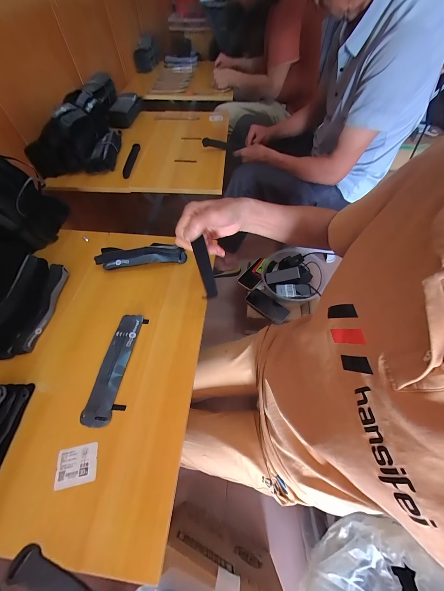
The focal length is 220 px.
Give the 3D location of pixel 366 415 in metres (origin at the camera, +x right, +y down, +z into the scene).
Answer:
(0.128, 0.106, 0.194)

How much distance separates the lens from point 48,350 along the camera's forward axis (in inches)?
16.96

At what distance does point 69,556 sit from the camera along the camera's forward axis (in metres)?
0.280

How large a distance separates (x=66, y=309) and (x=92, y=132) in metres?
0.641

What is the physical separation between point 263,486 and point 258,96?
5.002 feet

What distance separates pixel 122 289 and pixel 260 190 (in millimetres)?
542

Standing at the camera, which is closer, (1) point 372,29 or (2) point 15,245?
(2) point 15,245

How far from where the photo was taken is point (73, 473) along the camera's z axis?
328 mm

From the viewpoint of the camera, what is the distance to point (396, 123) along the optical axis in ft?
2.087

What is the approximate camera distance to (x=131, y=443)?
349 mm

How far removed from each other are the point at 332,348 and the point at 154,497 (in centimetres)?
32.6

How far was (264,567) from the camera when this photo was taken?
0.542 metres

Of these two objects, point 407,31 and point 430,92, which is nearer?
point 407,31

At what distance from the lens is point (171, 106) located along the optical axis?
1075mm

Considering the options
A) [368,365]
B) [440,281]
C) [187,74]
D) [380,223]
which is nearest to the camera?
[440,281]

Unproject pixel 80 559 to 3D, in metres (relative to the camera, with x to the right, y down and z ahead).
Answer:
(-0.179, 0.334, 0.277)

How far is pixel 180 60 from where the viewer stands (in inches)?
49.30

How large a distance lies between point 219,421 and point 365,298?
37.7 centimetres

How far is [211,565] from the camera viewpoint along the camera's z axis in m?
0.437

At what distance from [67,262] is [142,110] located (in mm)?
861

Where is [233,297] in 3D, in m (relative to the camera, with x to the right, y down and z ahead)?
(0.057, 0.010, 1.058)

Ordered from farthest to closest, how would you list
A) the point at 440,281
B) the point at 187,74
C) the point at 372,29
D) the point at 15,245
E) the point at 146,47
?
1. the point at 187,74
2. the point at 146,47
3. the point at 372,29
4. the point at 15,245
5. the point at 440,281

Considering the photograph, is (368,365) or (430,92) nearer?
(368,365)
